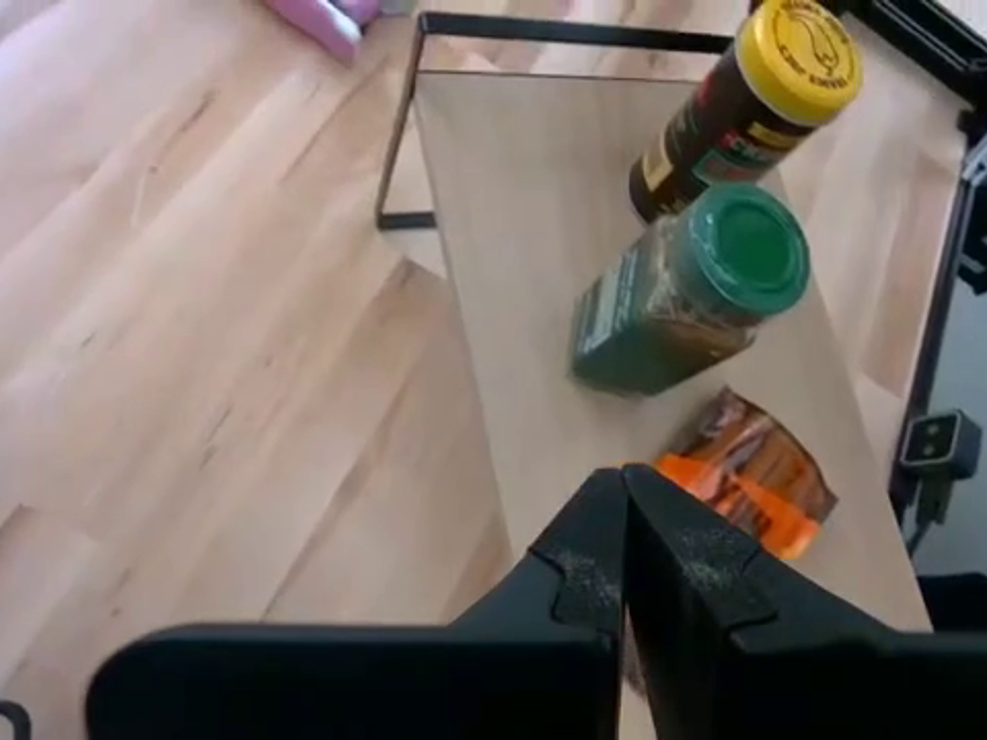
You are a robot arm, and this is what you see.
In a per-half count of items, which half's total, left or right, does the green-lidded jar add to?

right

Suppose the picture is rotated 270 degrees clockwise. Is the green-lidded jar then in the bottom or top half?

top

